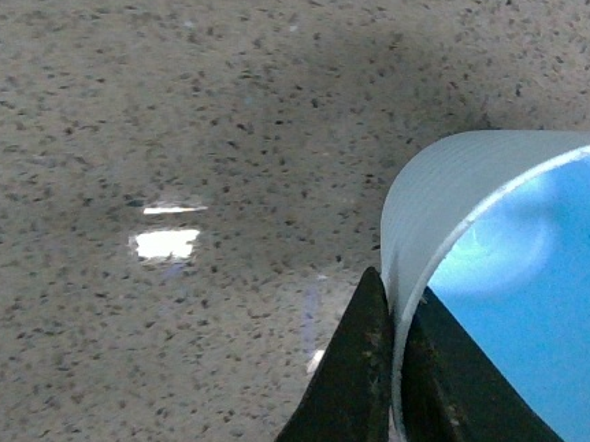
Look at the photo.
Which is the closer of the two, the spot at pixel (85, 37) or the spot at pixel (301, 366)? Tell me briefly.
The spot at pixel (85, 37).
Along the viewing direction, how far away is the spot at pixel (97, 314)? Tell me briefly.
About 17.2 centimeters.
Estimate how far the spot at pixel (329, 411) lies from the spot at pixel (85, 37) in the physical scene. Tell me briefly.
13.3 centimeters or so.
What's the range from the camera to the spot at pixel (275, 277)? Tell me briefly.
I'd estimate 17.6 centimeters.
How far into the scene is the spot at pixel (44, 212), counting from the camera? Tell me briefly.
Its depth is about 16.5 centimeters.
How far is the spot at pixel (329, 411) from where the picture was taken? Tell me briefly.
6.7 centimeters from the camera.
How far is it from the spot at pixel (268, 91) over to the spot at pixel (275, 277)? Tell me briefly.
Roughly 5.8 centimeters.
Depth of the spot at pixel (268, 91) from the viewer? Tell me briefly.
Close to 16.5 centimeters.
